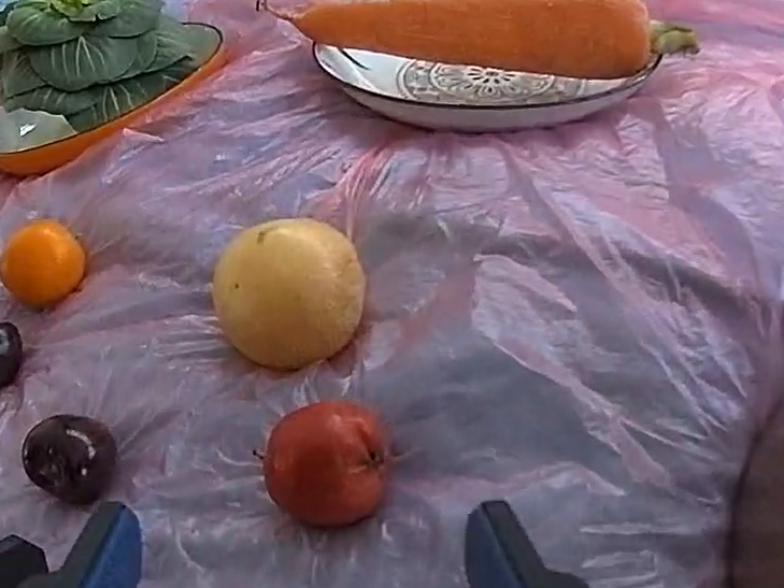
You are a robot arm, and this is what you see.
The width across the red apple near (x=324, y=465) works out to 0.032m.
